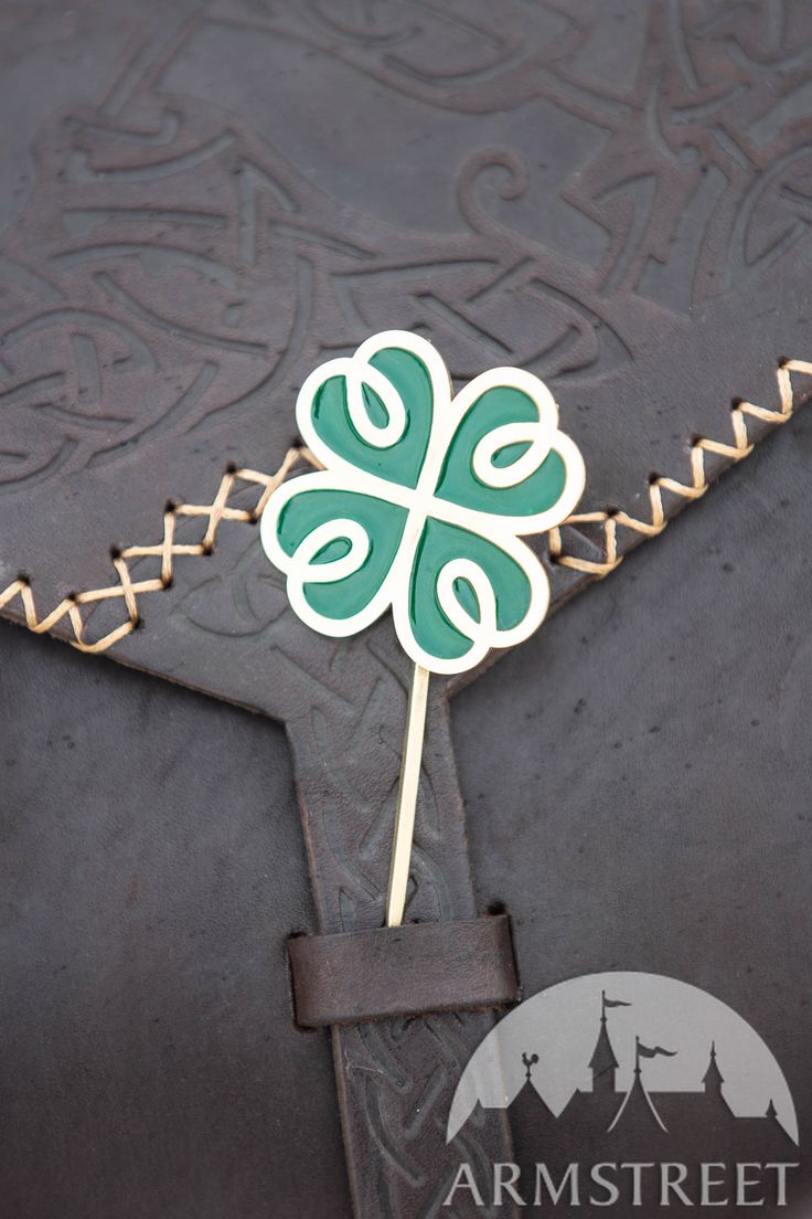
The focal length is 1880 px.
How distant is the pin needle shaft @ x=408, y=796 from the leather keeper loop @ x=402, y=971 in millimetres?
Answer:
Around 23 millimetres.
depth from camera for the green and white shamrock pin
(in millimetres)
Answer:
Around 249 millimetres.
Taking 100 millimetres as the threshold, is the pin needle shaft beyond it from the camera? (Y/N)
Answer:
Y.
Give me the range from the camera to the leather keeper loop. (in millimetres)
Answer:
Around 244 millimetres.
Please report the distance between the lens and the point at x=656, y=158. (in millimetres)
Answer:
Around 259 millimetres.
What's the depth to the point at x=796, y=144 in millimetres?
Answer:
Around 259 millimetres.
